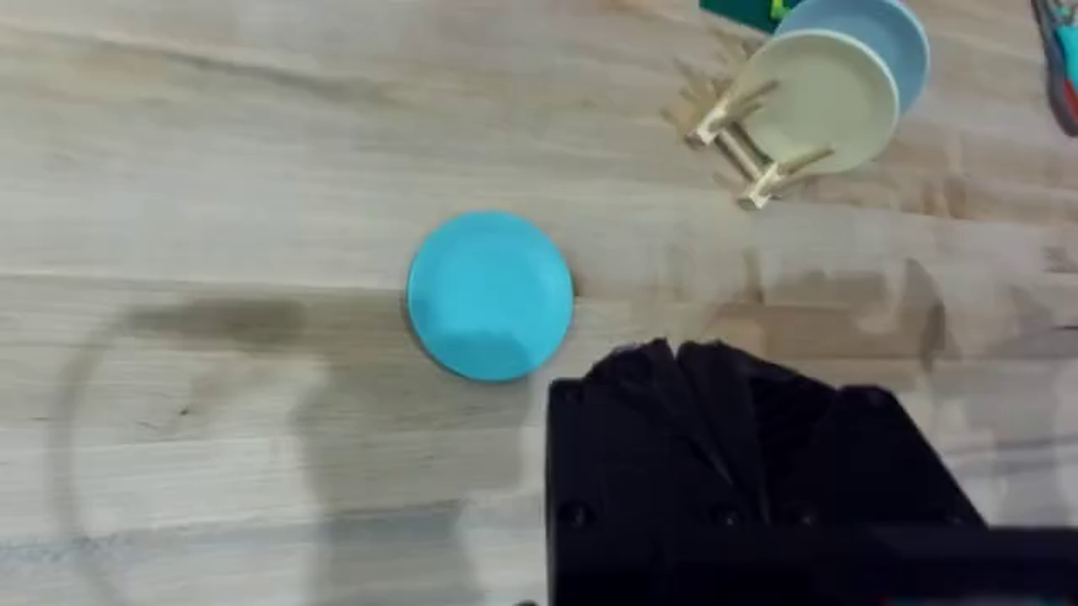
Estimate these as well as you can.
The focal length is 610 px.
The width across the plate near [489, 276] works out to 11.4 cm.
